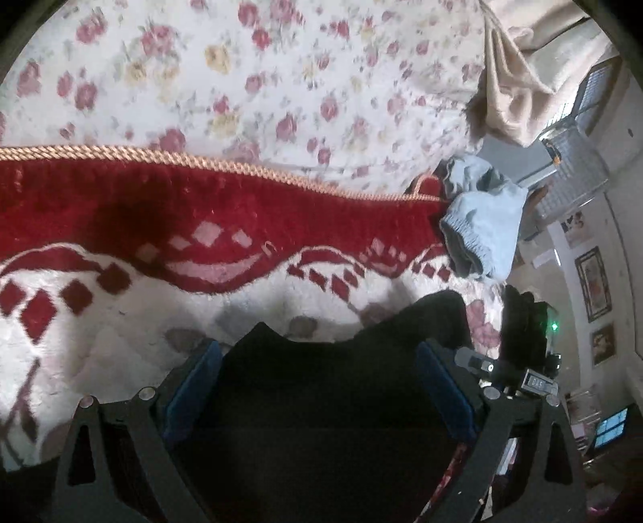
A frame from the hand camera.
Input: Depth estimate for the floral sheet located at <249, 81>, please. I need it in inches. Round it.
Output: approx. 6 in
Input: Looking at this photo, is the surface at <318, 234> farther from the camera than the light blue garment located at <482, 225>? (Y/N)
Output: N
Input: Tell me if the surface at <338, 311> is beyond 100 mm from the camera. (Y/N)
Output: Y
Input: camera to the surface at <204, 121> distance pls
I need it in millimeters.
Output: approx. 163 mm
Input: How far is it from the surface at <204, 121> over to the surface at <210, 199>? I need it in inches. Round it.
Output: approx. 3 in
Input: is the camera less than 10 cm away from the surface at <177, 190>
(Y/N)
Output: N
